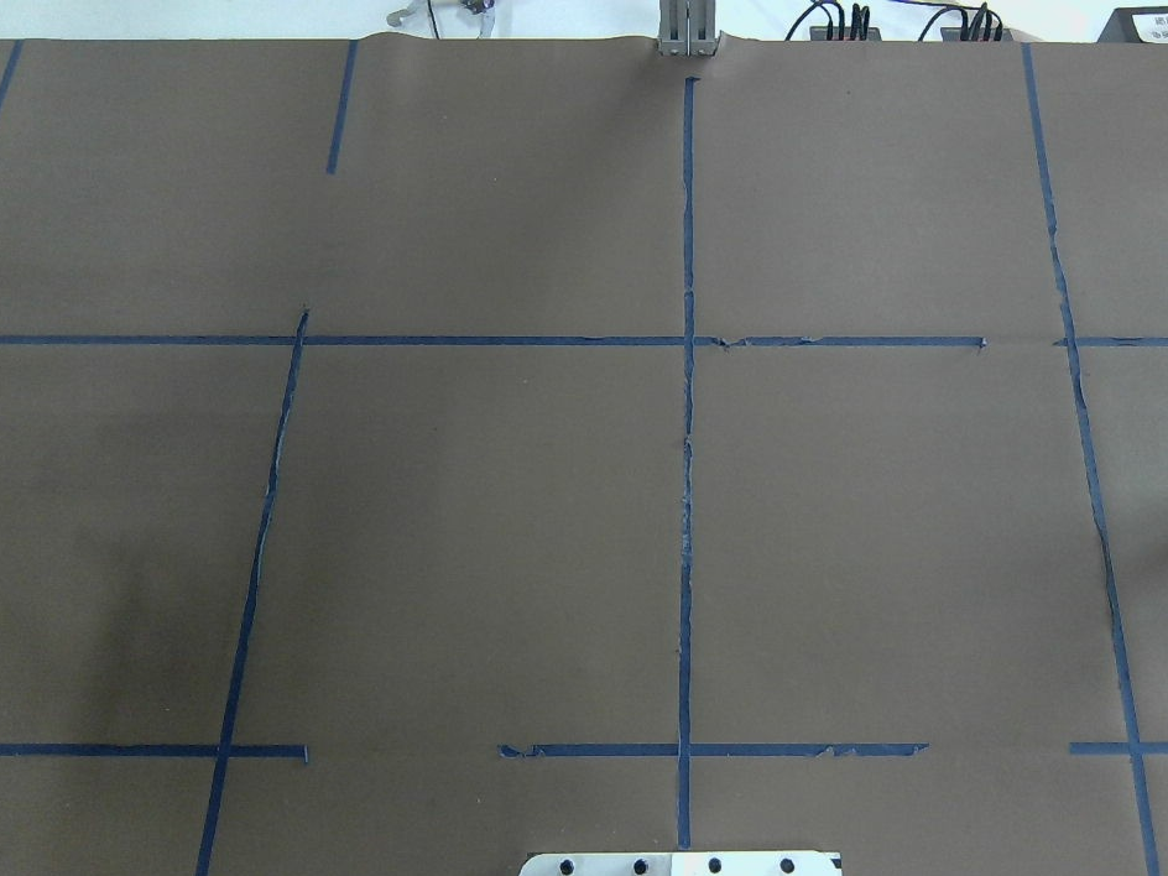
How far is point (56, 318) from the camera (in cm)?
90.0
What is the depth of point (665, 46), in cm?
101.7
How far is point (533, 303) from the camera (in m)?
0.912
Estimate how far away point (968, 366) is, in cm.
89.4
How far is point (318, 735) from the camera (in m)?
0.759
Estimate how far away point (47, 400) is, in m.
0.864
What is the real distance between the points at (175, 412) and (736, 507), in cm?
57.2
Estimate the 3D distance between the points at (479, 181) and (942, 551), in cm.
64.4
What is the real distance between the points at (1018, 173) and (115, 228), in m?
1.004
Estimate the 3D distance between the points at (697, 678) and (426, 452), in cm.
34.7
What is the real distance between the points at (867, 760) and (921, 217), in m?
0.575
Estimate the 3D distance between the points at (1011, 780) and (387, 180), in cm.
88.6
